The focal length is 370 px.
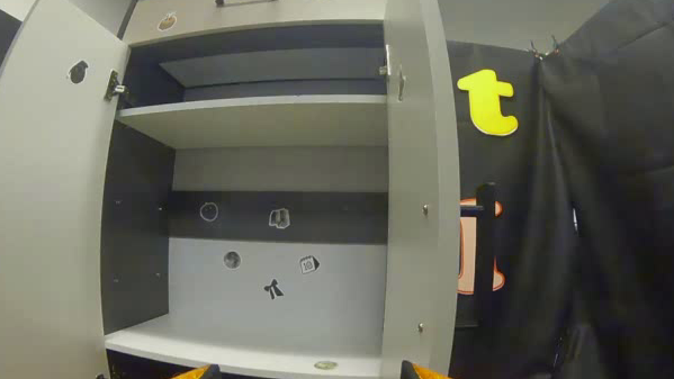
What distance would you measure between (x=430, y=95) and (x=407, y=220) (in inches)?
5.41

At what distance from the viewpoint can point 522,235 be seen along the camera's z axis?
927 mm

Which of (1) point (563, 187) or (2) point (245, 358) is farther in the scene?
(1) point (563, 187)

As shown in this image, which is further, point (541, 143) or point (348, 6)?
point (541, 143)

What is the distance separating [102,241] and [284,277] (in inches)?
14.77

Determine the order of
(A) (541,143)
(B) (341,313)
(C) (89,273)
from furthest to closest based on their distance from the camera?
(A) (541,143) > (B) (341,313) > (C) (89,273)

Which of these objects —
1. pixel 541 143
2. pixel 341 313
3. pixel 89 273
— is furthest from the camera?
pixel 541 143

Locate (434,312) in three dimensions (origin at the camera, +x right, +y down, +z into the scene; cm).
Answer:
(6.2, 8.6, 20.8)

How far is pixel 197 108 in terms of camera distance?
539 mm

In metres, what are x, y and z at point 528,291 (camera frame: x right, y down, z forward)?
(0.543, 0.311, 0.874)

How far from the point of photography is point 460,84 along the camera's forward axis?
3.461 feet

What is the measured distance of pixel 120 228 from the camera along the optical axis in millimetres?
570

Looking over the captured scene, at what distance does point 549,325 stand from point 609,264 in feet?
0.862

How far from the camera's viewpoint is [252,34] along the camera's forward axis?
0.561 meters

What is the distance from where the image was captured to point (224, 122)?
2.000 feet

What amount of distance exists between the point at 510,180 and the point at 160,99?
3.090 feet

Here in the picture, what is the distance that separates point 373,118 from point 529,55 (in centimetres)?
86.2

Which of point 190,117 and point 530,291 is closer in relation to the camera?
point 190,117

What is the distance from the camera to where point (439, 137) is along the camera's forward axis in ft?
0.742

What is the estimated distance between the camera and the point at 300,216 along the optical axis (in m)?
0.748

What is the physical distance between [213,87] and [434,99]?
0.709 m

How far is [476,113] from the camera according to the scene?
102.8 centimetres

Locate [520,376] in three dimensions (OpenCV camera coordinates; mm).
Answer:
(541, 588, 808)
